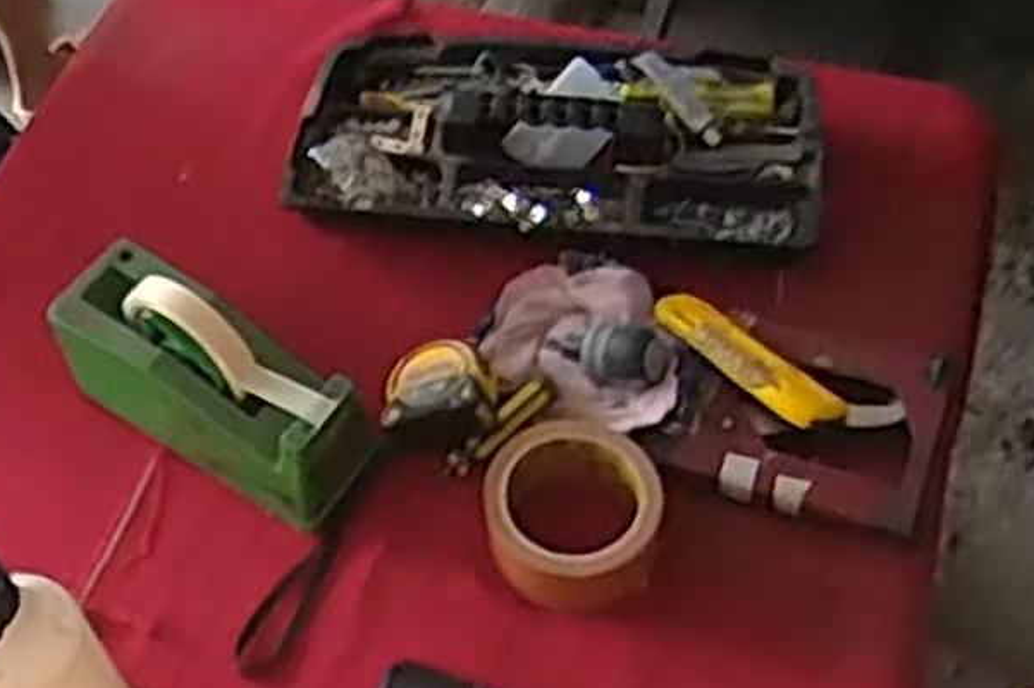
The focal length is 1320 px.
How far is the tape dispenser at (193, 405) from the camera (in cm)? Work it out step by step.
Opposite edges: (63, 290), (357, 478)
True span parallel to the image plane ≈ 21.8 cm
Span in pixels = √((357 − 63)² + (478 − 290)²) = 349 px
Distance from the camera = focal length × true span / span in pixels = 1320 × 21.8 / 349 = 82.5 cm
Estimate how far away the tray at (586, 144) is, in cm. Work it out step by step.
Opposite edges: (299, 120), (824, 161)
True span parallel to the image plane ≈ 37.4 cm
Span in pixels = √((824 − 299)² + (161 − 120)²) = 527 px
Distance from the camera = focal length × true span / span in pixels = 1320 × 37.4 / 527 = 93.7 cm
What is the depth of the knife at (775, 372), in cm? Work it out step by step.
Opposite edges: (654, 303), (901, 422)
True span parallel to the image plane ≈ 16.6 cm
Span in pixels = √((901 − 654)² + (422 − 303)²) = 274 px
Distance from the camera = focal length × true span / span in pixels = 1320 × 16.6 / 274 = 80.0 cm
